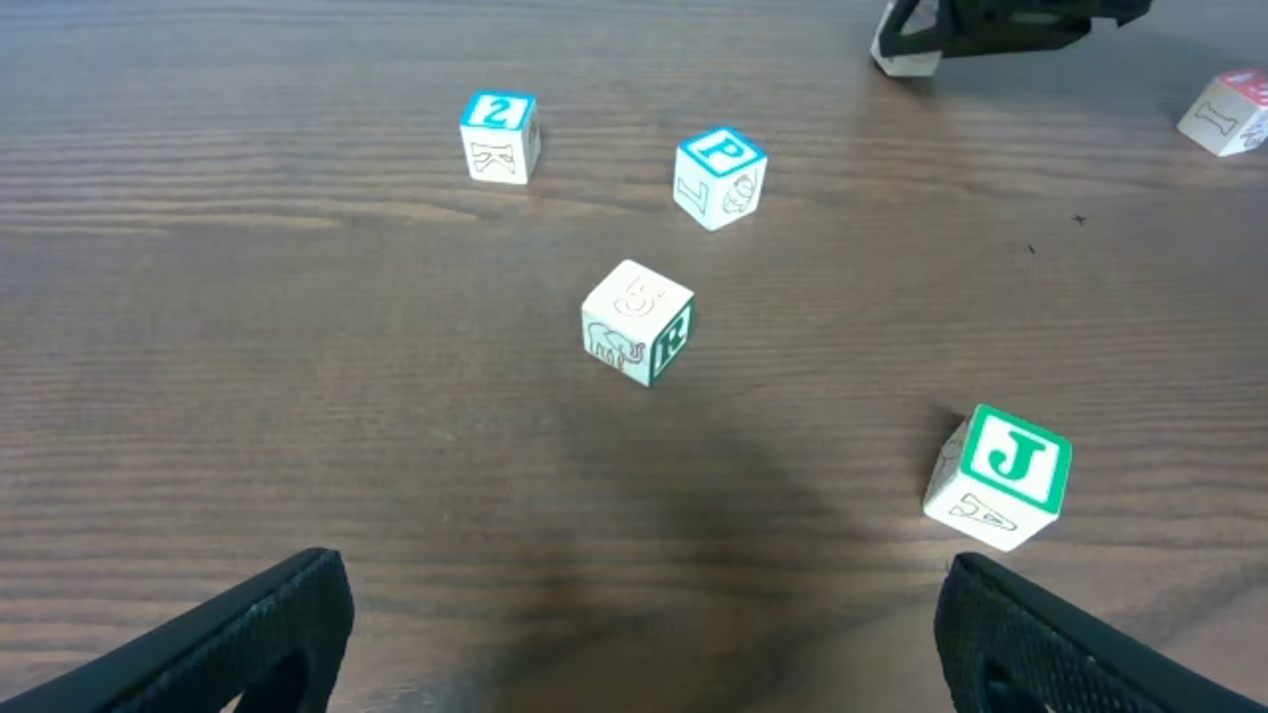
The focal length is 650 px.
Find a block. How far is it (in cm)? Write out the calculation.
Position in the image: (1001, 472)
Endpoints: (977, 537), (1025, 422)
Span in the image = √((1025 − 977)² + (537 − 422)²) = 125 px
Physical span ≈ 4.0 cm
Depth = focal length × physical span ÷ span in the image = 650 × 4.0 ÷ 125 = 20.8 cm
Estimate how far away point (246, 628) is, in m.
0.072
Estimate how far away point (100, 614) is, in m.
0.191
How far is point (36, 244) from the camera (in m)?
0.281
